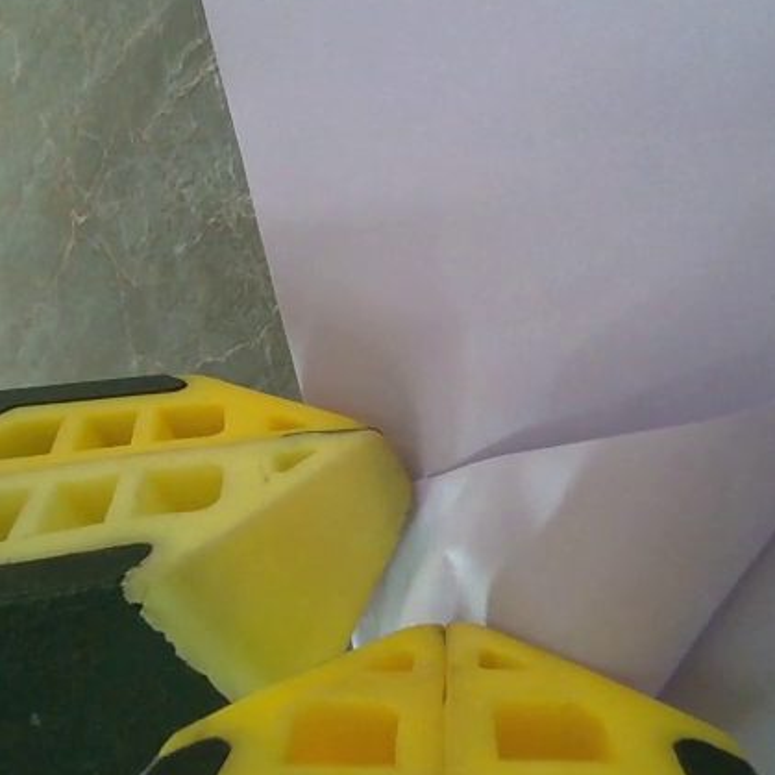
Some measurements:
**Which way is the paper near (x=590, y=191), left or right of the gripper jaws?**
Right, that's it.

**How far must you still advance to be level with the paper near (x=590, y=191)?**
The paper near (x=590, y=191): 1.7cm.

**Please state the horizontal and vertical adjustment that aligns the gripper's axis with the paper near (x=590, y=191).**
Shift 1.6cm right and 5.6cm up.

